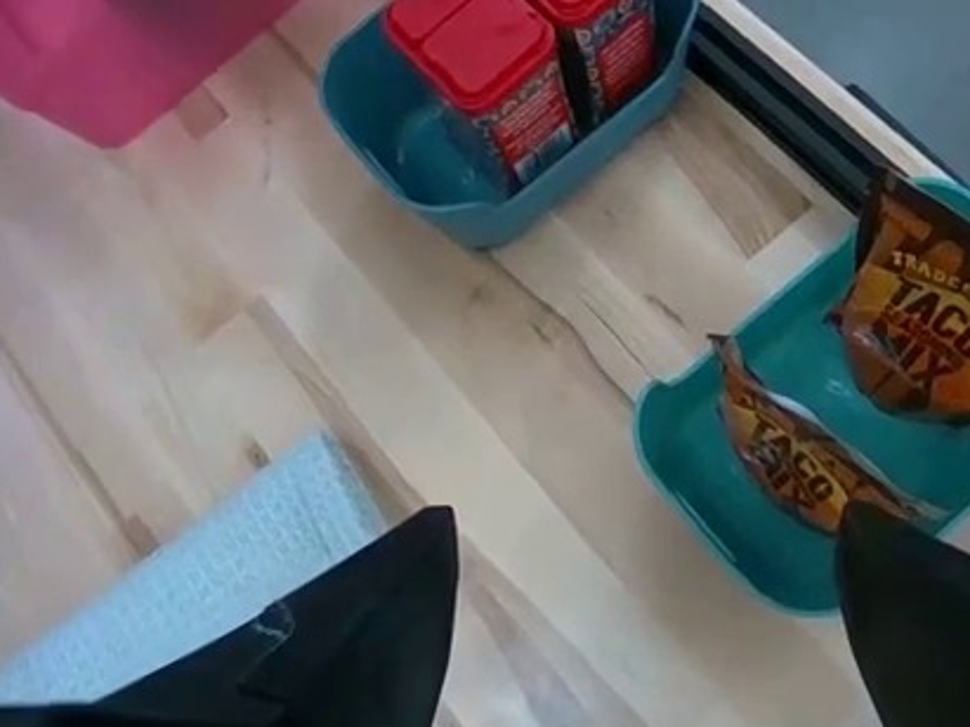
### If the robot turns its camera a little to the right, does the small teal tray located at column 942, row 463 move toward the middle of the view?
yes

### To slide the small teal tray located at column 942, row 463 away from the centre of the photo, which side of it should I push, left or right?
left

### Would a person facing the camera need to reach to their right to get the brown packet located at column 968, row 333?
no

